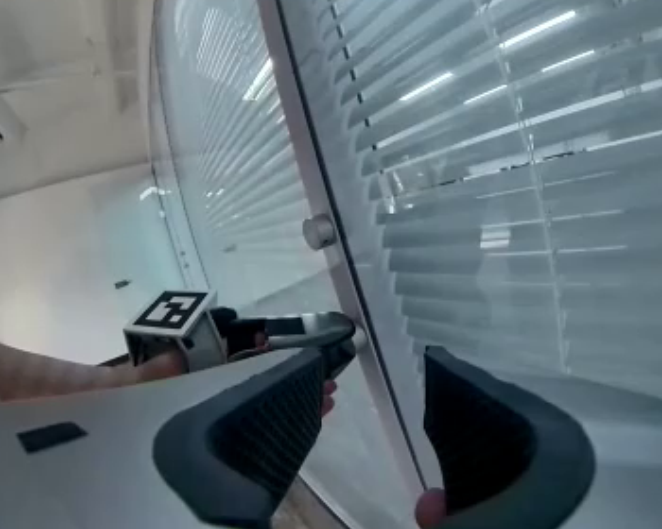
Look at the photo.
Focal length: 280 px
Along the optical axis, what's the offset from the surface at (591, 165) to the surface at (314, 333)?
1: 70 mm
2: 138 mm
2
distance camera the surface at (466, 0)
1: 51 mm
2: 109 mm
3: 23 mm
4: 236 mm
2
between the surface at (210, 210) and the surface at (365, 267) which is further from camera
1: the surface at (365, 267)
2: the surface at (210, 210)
2
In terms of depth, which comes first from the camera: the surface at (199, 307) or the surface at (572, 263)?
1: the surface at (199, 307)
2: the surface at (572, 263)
2
